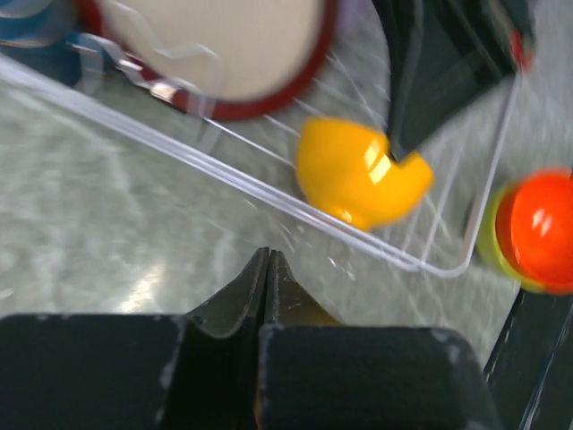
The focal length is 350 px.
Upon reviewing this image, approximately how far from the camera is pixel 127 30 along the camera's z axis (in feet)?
0.864

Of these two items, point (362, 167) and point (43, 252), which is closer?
point (362, 167)

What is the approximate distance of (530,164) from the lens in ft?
1.418

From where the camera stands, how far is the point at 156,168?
322mm

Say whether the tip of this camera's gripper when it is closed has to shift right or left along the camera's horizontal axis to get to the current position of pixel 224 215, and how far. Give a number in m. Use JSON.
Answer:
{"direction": "left", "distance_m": 0.052}

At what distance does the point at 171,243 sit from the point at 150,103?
13.3 cm

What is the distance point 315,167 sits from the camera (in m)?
0.257

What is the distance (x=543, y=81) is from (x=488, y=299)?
11.78 inches

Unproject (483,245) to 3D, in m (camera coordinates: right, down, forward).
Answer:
(0.201, 0.029, 0.354)

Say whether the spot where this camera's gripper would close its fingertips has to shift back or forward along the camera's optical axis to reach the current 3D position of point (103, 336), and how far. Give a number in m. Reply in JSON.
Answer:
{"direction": "back", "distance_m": 0.117}

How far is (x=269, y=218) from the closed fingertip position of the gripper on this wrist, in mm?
194

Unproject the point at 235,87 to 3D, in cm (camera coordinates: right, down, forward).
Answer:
(-4.1, -10.7, 28.7)

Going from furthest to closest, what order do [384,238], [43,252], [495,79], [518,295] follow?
[518,295] > [384,238] > [43,252] > [495,79]

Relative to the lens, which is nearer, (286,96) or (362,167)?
(362,167)

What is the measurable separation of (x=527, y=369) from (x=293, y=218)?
317 millimetres

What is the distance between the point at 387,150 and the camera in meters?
0.229

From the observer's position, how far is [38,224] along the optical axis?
293mm

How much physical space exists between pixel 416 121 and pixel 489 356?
0.303 m

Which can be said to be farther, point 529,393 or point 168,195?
point 529,393

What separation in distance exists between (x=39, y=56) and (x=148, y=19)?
0.259 feet

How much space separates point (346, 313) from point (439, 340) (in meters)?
0.331

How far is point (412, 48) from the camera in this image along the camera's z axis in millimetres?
209

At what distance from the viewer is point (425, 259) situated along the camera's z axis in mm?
378

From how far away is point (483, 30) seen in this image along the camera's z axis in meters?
0.202

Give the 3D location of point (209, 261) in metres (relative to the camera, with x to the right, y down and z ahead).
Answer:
(-0.069, 0.040, 0.323)

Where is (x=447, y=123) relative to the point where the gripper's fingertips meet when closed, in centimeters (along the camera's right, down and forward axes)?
(10.9, -7.8, 7.3)

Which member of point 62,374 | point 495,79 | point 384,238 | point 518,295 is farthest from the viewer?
point 518,295
